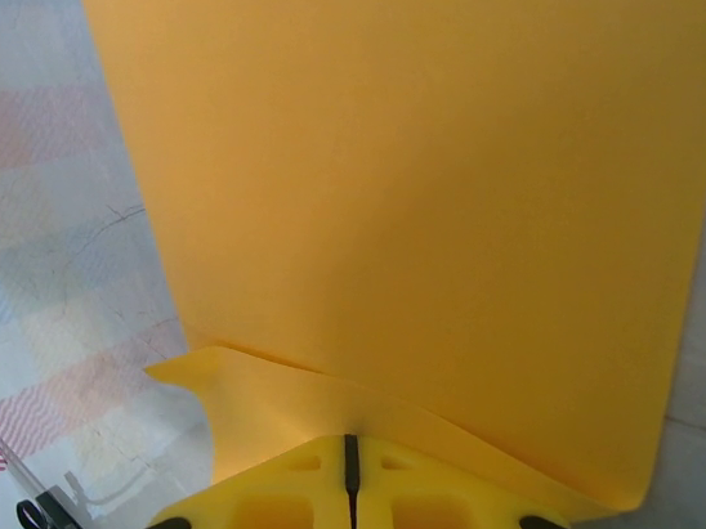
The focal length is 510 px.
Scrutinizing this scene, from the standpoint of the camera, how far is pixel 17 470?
0.55 meters

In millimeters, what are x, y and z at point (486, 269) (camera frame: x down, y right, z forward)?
(1, 16, 61)

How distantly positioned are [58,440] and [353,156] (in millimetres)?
327

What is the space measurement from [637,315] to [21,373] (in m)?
0.35

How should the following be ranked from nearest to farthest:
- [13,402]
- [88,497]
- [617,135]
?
[617,135] → [88,497] → [13,402]

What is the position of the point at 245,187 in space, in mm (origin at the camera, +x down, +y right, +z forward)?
(-13, -18, 86)

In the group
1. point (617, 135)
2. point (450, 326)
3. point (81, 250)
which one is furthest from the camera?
point (81, 250)

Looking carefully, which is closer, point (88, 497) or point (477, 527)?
point (477, 527)

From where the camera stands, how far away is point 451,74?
0.180 ft

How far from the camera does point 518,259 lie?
0.189ft

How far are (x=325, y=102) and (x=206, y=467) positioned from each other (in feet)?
0.41

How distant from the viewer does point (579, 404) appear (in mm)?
59

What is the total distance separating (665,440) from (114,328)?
0.496 ft

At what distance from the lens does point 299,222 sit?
0.262ft

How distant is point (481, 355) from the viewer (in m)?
0.07

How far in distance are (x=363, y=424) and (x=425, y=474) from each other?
0.02 metres

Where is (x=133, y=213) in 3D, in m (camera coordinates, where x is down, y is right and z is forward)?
(-0.012, -0.052, 0.118)

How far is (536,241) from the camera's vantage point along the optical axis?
5.5 cm

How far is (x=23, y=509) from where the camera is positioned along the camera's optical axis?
424 mm

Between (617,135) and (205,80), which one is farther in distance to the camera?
(205,80)

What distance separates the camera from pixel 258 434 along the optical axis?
11.6cm

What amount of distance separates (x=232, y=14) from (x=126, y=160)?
0.05 m
